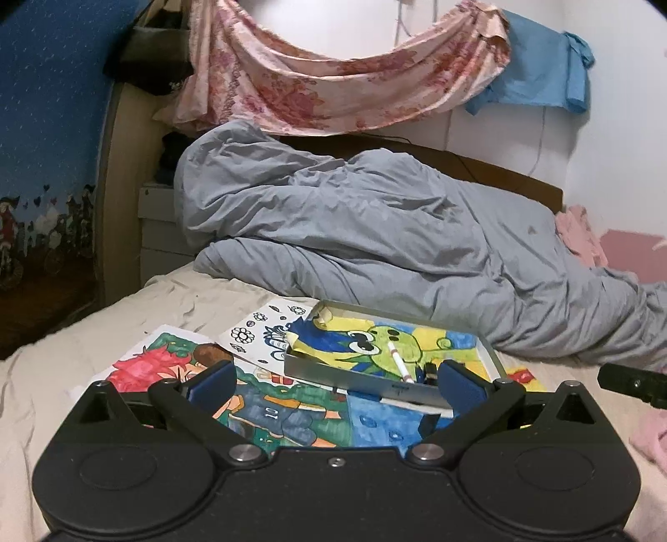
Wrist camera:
- Depth difference? the spot at pixel x=526, y=254 vs. the spot at pixel x=341, y=457. Tell me briefly.
- Close to 639 mm.
- Depth of the spot at pixel x=257, y=462 from the viewer? Tell me briefly.
- Roughly 55 mm.
- Checking: how far is the spot at pixel x=172, y=154 from my camera right now? Tell me briefly.
- Maybe 1072 mm.
- I want to know how far the spot at pixel x=561, y=85 is from the camera. Tell me briefly.
- Looks like 1029 mm.
- For this image, determine the depth of the spot at pixel x=117, y=279. Tell me briefly.
- Its depth is about 1035 mm.
- I'd like the distance from the camera to the spot at pixel x=482, y=192. Tell me briefly.
- The depth is 986 mm.
